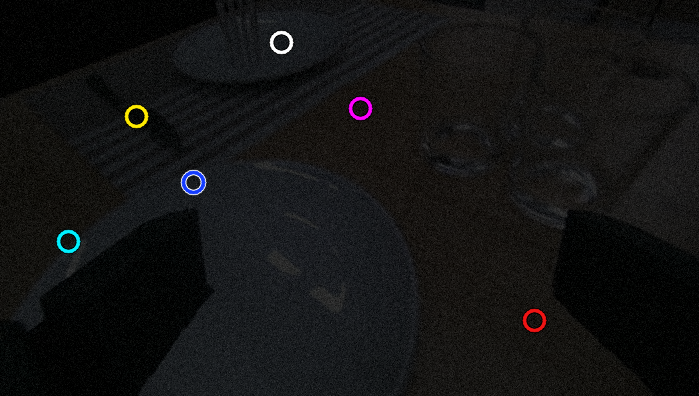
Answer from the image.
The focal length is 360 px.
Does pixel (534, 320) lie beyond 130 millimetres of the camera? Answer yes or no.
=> yes
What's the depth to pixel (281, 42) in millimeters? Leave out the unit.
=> 449
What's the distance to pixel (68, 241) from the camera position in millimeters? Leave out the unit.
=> 244
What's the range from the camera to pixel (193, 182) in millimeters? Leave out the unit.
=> 244
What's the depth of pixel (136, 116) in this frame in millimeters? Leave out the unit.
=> 346
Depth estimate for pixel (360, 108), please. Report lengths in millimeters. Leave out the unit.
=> 337
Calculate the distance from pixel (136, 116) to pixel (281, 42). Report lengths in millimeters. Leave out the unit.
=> 198
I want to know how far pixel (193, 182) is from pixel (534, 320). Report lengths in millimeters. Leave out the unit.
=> 223
